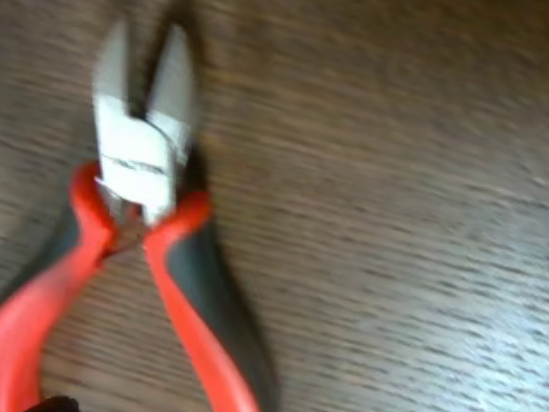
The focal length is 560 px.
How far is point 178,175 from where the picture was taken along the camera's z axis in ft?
0.32

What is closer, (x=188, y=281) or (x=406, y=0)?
(x=406, y=0)

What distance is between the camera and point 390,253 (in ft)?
0.33

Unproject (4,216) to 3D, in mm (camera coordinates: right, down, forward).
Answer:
(-55, 2, 122)

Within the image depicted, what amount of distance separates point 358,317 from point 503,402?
1.43 inches

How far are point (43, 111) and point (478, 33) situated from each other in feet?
0.26

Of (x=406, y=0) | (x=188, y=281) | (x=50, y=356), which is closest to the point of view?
(x=406, y=0)

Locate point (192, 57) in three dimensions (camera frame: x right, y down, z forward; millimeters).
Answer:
(-13, -25, 95)

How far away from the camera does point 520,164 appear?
87 millimetres

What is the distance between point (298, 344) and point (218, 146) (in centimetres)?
4.5

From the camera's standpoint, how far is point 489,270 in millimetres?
97

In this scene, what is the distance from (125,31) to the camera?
92 mm

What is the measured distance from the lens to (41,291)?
11.4 cm

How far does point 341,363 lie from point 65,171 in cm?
6.7

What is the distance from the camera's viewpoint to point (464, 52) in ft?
0.27

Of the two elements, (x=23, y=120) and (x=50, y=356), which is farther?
(x=50, y=356)

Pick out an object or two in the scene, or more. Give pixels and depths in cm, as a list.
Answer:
- orange-handled cutters (206,332): 10.5 cm

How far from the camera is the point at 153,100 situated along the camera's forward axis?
9.1 centimetres
